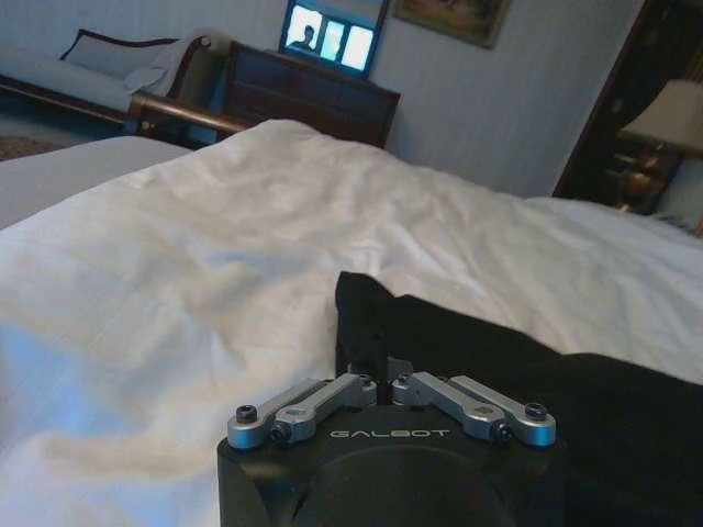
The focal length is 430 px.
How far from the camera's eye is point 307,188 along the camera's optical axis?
29.27 inches

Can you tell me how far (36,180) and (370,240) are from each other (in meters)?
0.766

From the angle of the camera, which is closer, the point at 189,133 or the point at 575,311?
the point at 575,311

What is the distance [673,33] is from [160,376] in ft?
13.352

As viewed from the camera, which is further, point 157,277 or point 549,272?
point 549,272

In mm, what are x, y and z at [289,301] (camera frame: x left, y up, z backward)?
(57, -28, -384)

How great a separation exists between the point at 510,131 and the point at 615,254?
2.830 metres

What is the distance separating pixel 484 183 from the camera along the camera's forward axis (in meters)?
3.676

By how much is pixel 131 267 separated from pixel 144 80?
297.6 centimetres

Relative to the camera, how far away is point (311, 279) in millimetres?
435

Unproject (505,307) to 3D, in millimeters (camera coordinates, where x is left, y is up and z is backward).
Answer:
(-176, -45, -500)

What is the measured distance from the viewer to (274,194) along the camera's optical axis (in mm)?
658

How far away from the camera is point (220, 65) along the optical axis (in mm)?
2986

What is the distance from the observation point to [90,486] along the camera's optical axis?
19.4 cm

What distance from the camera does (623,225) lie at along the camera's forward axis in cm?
127.6

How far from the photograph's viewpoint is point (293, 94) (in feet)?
9.635

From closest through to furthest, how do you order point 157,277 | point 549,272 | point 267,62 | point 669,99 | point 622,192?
point 157,277 < point 549,272 < point 669,99 < point 622,192 < point 267,62

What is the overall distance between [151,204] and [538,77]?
3.690 metres

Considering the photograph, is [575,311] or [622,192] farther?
[622,192]

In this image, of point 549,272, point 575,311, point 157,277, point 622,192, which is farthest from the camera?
point 622,192

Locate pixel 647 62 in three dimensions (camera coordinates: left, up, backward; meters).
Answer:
(-2.157, 1.528, -3.157)

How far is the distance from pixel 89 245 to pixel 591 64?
13.123 feet

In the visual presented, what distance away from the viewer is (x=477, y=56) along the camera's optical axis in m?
3.318
